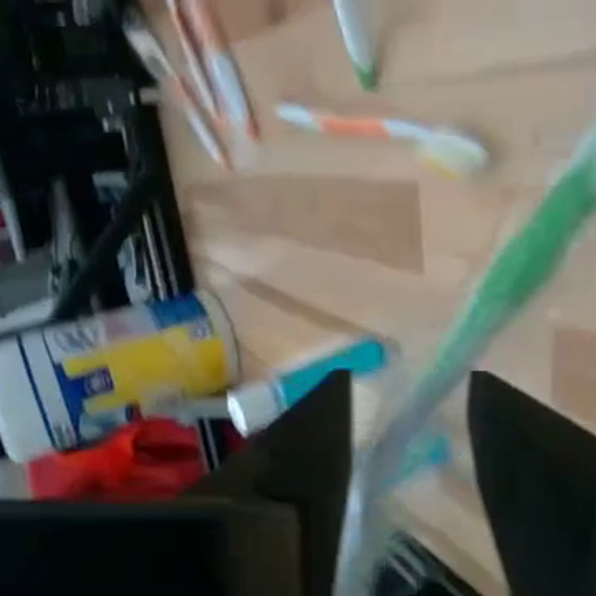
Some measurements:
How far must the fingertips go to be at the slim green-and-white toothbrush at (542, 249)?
Estimated at 11.9 centimeters.
